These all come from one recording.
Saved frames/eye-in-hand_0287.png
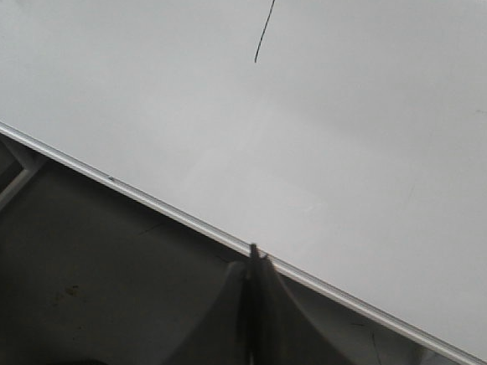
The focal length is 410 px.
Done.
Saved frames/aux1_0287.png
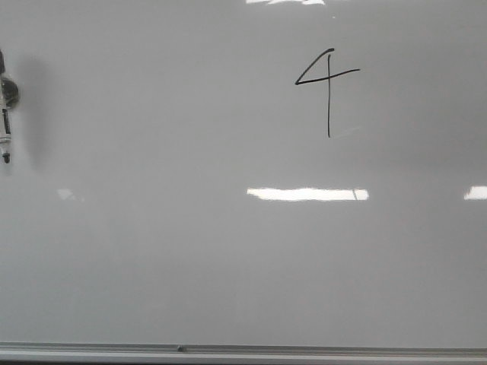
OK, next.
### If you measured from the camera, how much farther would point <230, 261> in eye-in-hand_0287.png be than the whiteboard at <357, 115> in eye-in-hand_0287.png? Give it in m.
0.869 meters

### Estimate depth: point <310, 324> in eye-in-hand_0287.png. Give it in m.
0.080 meters

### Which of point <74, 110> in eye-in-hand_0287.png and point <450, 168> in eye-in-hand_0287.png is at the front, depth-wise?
point <450, 168> in eye-in-hand_0287.png

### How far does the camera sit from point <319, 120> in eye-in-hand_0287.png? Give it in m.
0.418 meters

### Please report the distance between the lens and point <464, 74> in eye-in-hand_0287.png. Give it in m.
0.352 meters

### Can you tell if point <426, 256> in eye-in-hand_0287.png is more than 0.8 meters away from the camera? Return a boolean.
false

